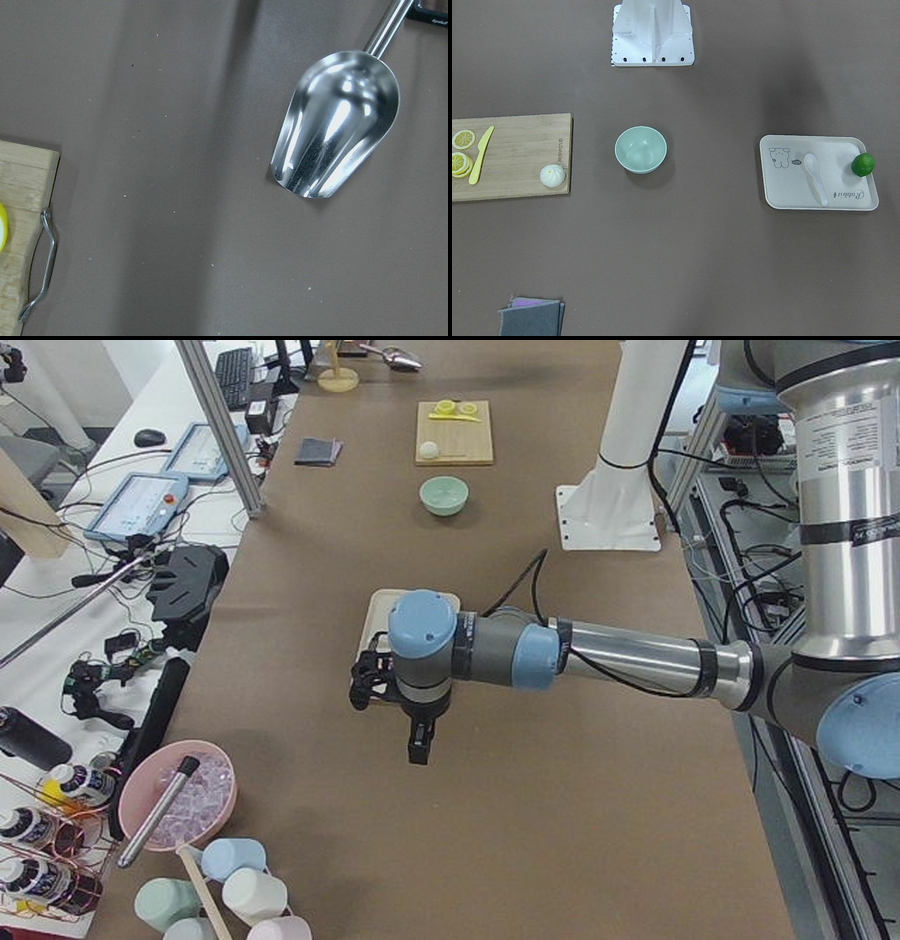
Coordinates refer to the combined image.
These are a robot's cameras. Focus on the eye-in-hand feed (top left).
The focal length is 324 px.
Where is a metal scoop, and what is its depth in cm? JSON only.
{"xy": [336, 136], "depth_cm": 31.9}
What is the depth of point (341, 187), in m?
0.343
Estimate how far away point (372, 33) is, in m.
0.326
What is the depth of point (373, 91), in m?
0.311
